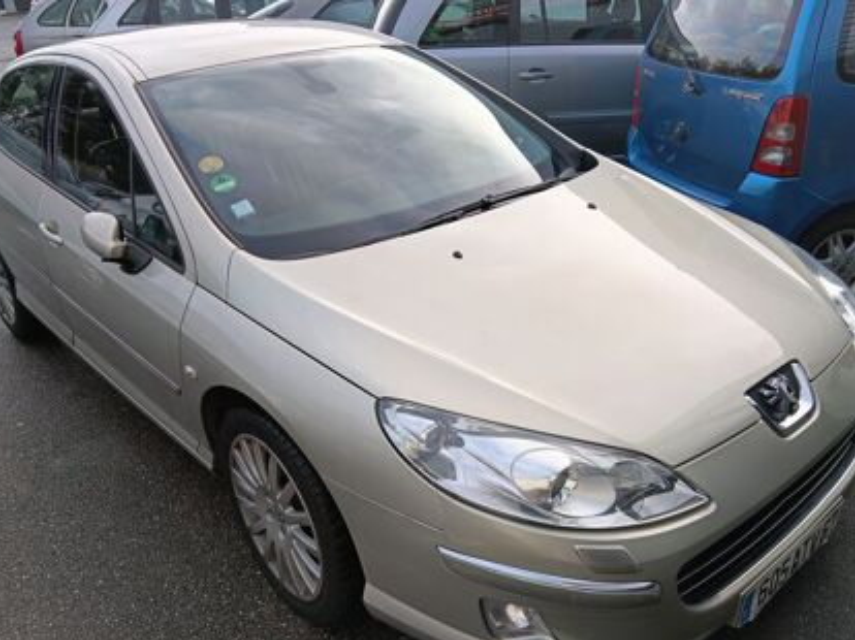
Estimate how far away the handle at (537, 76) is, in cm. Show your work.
Endpoints: (517, 75), (553, 75)
Real size ≈ 26.8 cm
Apparent size = 553 - 517 = 36 px
Focal length ≈ 740 px
Distance = focal length * real size / apparent size = 740 * 26.8 / 36 = 550.9 cm
